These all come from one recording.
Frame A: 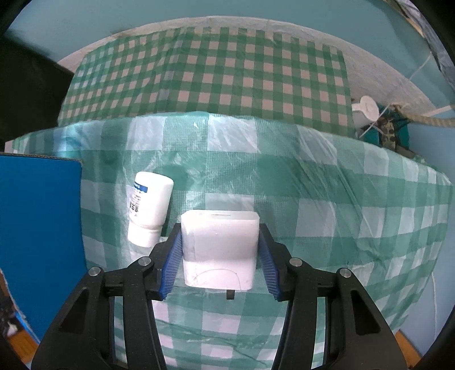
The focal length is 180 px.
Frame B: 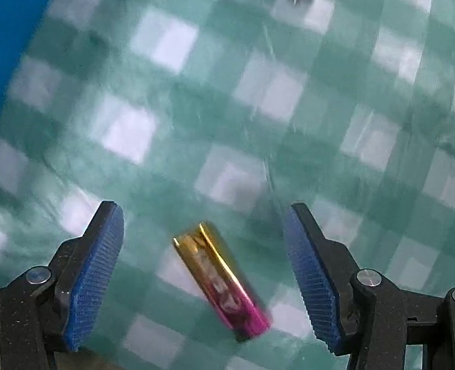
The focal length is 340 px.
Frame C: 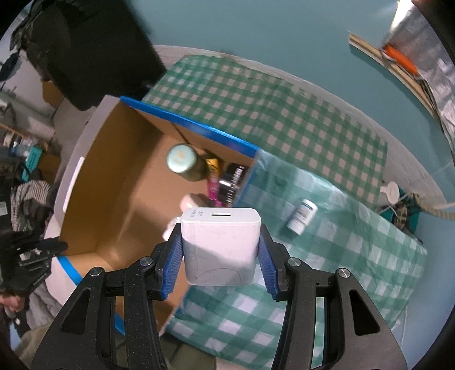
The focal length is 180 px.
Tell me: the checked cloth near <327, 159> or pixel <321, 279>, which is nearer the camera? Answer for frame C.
pixel <321, 279>

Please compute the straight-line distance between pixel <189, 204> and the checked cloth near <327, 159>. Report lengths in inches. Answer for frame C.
22.7

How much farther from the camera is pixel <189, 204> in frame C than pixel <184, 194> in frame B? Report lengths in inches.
1.9

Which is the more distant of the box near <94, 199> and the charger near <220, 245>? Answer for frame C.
box

